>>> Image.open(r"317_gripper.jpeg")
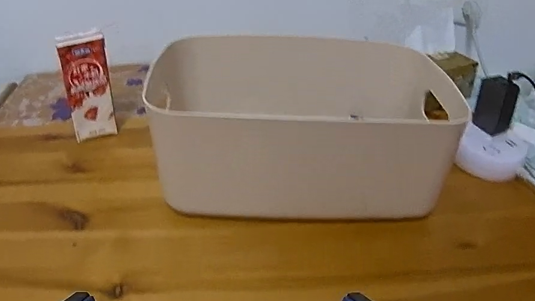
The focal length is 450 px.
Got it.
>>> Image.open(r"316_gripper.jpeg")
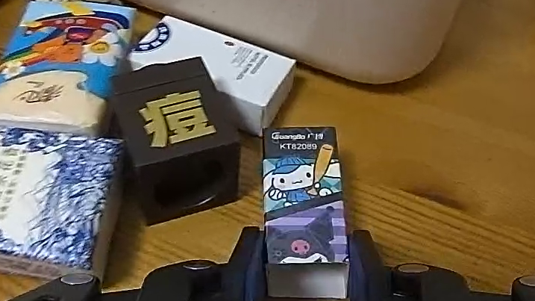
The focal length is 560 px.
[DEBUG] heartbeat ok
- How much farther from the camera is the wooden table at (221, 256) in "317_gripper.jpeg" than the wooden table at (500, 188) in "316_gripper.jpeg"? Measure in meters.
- 0.184 metres
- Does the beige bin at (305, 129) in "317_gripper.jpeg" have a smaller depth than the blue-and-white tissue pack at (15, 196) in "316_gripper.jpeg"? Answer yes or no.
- No
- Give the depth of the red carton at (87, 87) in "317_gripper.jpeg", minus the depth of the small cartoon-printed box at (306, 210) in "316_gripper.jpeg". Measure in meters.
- 0.371 metres
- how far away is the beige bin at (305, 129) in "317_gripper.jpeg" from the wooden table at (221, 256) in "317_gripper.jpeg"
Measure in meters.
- 0.132 metres
